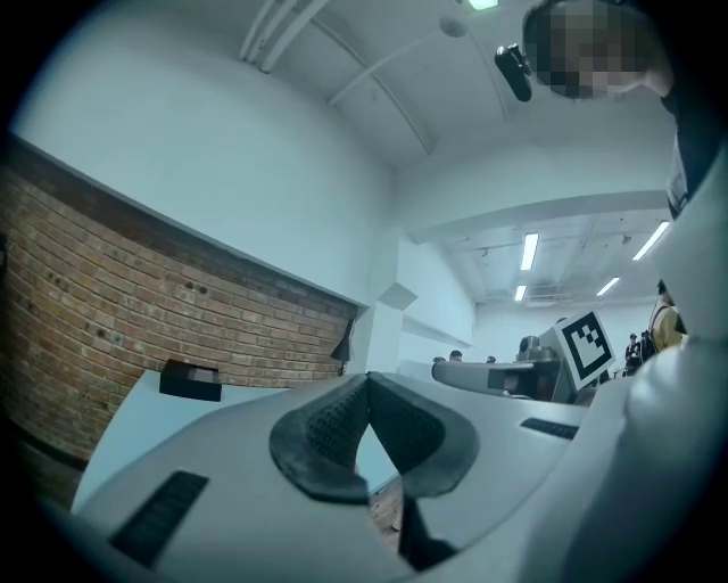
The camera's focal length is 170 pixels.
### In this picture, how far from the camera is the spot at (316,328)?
114.2 cm.

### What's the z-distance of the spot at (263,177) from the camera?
77.0 cm.

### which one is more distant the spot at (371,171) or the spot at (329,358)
The spot at (371,171).

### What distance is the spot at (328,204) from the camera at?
111.1 cm.

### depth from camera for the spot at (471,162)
123.1 cm.

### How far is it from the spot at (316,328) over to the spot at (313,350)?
15.0 cm.

